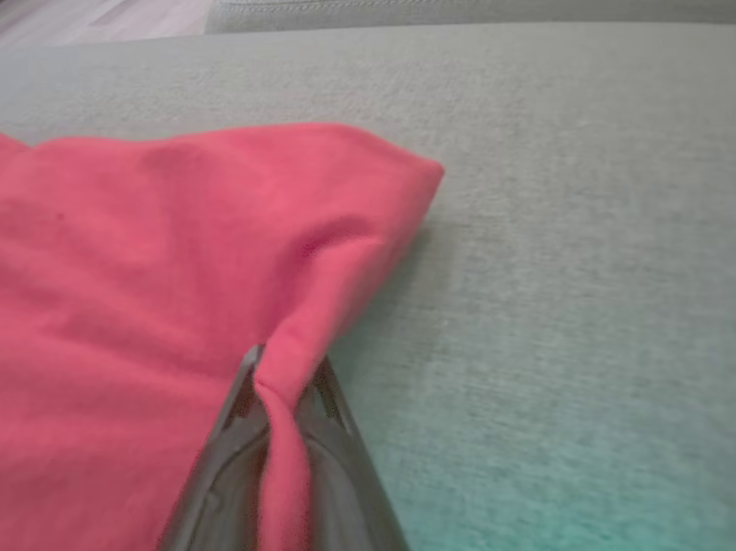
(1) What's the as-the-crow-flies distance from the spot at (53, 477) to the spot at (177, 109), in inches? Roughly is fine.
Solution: Approximately 7 in.
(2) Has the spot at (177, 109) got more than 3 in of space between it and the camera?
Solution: yes
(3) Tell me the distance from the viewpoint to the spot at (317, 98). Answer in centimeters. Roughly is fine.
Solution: Around 20 cm.
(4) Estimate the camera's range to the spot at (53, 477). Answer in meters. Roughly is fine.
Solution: Its depth is about 0.07 m.
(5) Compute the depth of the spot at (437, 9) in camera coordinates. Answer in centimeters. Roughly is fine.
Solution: It's 41 cm away.
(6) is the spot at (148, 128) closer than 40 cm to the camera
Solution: yes
